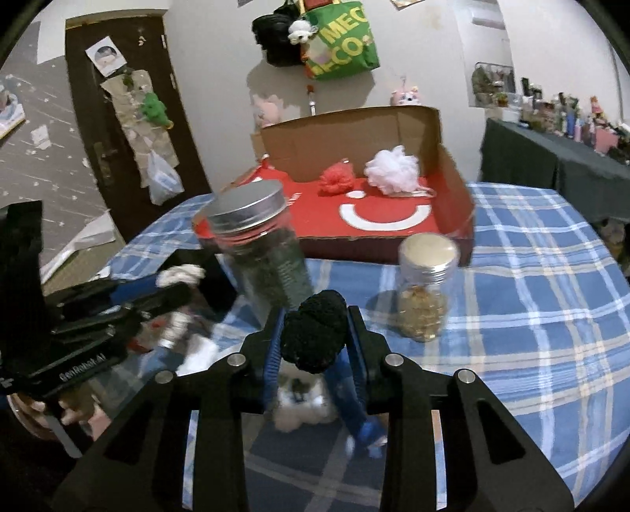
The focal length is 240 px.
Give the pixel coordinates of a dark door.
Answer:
(117,117)

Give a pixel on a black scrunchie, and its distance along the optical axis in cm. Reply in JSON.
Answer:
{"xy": [315, 335], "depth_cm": 10.5}

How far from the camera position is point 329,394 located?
0.481 ft

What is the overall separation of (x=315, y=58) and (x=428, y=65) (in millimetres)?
550

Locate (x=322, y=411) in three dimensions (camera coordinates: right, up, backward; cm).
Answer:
(0.6, -10.5, -13.5)

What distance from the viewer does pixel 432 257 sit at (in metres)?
0.139

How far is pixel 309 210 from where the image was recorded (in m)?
0.395

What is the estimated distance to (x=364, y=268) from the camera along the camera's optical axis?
0.250 metres

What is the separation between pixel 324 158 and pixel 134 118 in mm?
1312

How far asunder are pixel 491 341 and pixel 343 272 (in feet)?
0.533

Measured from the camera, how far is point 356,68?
843 millimetres

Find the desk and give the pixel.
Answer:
(531, 315)

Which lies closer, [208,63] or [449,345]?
[449,345]

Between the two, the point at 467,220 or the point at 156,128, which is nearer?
the point at 467,220

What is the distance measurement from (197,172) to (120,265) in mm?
1374

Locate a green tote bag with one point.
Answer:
[342,39]

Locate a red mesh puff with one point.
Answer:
(337, 177)

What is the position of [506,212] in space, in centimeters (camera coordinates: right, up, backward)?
(29.5, 6.0, -28.0)

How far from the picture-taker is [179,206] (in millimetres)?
632

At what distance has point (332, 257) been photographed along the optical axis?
267 millimetres

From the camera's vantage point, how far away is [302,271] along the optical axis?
182mm

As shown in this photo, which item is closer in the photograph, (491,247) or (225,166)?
(491,247)

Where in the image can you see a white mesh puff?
(391,169)
